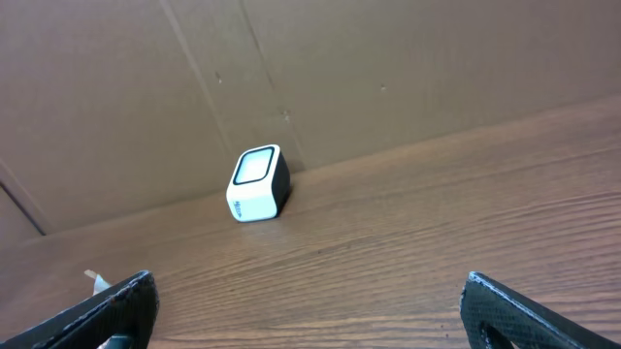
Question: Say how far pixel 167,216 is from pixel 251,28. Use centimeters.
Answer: 44 cm.

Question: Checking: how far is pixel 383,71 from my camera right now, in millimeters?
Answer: 555 mm.

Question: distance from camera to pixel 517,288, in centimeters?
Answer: 27 cm.

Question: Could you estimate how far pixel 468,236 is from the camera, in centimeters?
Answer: 34 cm.

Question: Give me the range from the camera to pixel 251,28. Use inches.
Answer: 22 in.

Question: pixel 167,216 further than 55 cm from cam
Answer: Yes.

